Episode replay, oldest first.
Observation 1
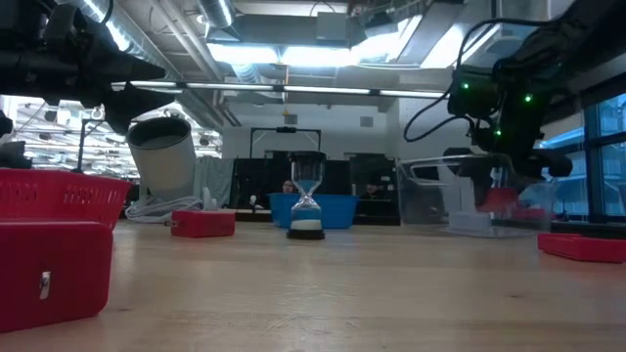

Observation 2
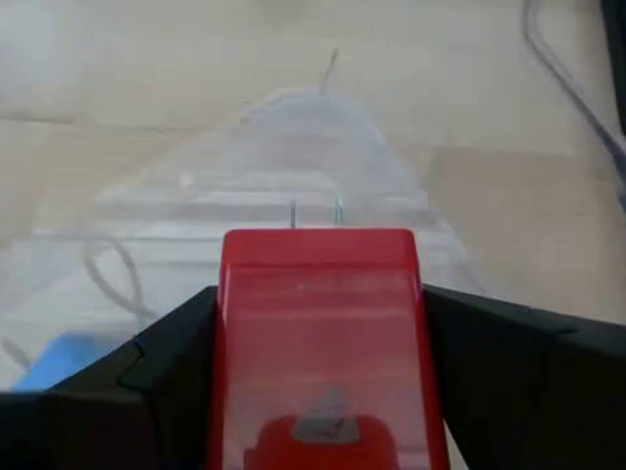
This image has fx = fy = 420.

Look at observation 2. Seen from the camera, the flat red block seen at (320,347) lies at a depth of 8.3 centimeters.
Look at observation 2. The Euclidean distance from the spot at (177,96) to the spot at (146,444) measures 14.6 centimeters.
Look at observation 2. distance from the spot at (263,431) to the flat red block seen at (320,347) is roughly 1.9 centimeters
